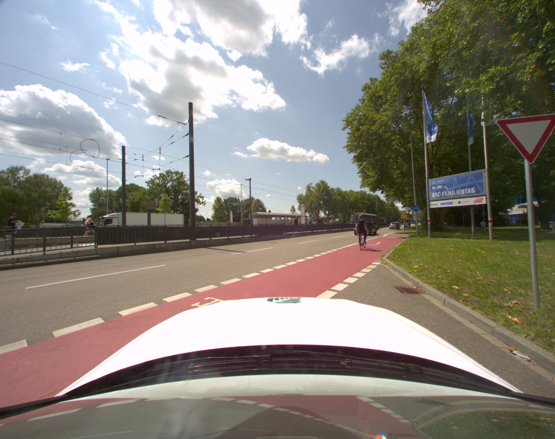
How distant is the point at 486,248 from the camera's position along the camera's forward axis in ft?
26.5

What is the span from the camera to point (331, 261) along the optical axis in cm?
784

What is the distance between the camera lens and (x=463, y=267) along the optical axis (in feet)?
18.2

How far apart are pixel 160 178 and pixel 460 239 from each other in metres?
59.0

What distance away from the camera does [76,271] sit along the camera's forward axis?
6.57 metres

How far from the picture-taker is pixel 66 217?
29796mm

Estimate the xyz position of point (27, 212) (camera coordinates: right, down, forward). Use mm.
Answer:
(-52194, -1188, 42725)

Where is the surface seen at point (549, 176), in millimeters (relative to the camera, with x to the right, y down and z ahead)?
(34626, -5359, 26804)

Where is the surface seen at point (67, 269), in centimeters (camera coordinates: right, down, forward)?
(-703, 165, 682)

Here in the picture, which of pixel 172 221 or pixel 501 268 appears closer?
pixel 501 268

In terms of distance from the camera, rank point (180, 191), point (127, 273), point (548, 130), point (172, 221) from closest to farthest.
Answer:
point (548, 130)
point (127, 273)
point (172, 221)
point (180, 191)

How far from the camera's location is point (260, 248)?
11.7 m

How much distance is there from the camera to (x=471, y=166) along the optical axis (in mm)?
22178

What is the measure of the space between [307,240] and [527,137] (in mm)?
13743

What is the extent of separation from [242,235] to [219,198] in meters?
37.8

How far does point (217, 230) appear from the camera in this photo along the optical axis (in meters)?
13.8

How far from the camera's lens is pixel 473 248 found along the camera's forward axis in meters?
8.29

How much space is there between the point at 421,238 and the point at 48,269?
62.6 ft

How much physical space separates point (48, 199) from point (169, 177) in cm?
2433

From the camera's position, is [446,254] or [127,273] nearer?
[127,273]

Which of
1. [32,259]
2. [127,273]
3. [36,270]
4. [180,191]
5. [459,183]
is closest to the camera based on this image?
[127,273]

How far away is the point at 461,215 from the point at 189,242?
90182mm

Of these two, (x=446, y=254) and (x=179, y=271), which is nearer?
(x=179, y=271)
